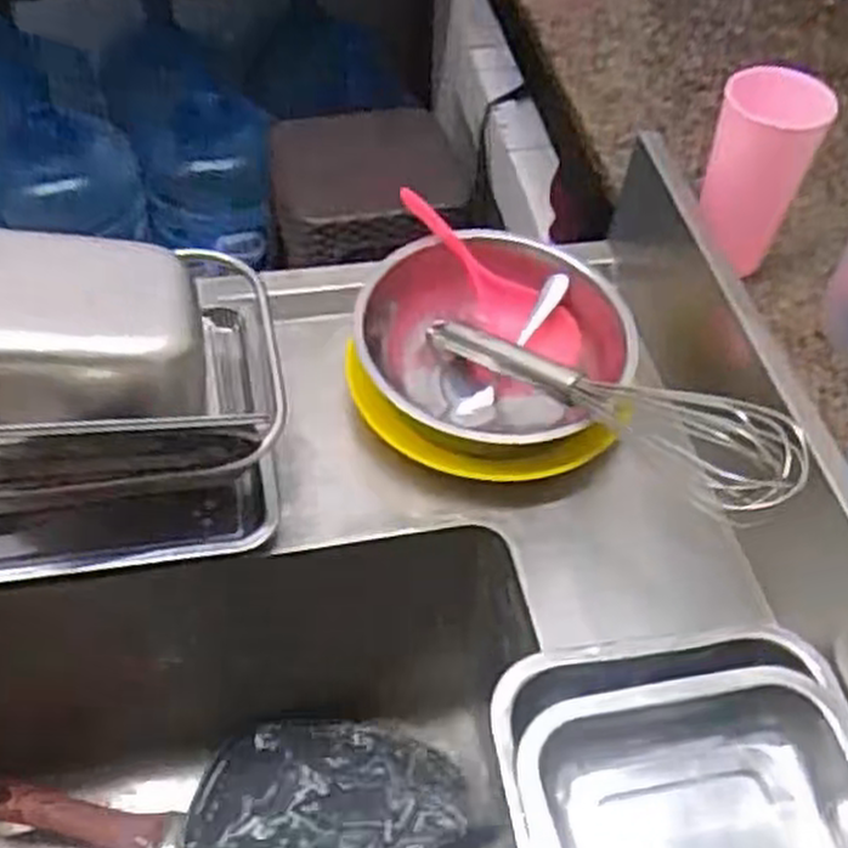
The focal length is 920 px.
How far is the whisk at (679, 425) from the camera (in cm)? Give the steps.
Edges: (429, 345), (809, 473)
Actual span parallel to the image plane ≈ 27.4 cm
Apparent span = √((809 - 429)² + (473 - 345)²) = 401 px
Depth = focal length · actual span / apparent span = 920 · 27.4 / 401 = 62.9 cm
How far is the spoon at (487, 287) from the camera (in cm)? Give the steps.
Edges: (400, 201), (581, 343)
Actual span parallel to the image plane ≈ 18.0 cm
Apparent span = √((581 - 400)² + (343 - 201)²) = 230 px
Depth = focal length · actual span / apparent span = 920 · 18.0 / 230 = 72.0 cm
